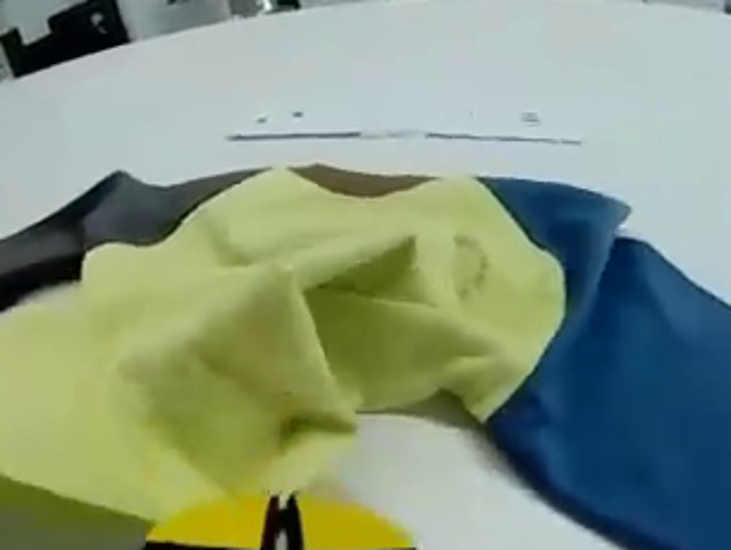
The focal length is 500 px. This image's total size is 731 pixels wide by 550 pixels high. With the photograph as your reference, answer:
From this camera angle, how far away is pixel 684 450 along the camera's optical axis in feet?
0.498

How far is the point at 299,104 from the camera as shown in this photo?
0.463 metres

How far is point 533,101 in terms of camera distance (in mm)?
401

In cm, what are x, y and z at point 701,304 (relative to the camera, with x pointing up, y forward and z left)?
(-1.5, 20.1, -16.1)

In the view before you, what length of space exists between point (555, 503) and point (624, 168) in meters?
0.236

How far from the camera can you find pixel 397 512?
157 mm

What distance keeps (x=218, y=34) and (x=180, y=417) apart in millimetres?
904

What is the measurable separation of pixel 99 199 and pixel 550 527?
0.332 meters

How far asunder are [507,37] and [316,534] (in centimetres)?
62.1

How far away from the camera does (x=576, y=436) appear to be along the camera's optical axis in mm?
164

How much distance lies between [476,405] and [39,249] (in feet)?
0.967

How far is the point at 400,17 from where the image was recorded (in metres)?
0.723

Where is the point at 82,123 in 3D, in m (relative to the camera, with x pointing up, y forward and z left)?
(0.206, 0.576, 0.373)

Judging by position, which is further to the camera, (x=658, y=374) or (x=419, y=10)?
(x=419, y=10)

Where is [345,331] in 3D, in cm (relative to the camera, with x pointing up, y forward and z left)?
(-2.1, 19.2, 0.7)

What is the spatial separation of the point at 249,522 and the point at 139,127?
51.6 centimetres

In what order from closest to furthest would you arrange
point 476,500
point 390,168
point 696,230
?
1. point 476,500
2. point 696,230
3. point 390,168

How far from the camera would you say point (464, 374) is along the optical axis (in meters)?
0.181

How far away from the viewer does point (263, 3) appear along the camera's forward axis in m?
3.250

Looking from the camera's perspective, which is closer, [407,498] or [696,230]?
[407,498]

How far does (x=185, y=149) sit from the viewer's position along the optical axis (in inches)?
16.75

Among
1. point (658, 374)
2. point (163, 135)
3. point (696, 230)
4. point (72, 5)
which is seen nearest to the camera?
point (658, 374)

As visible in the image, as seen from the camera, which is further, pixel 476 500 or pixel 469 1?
pixel 469 1
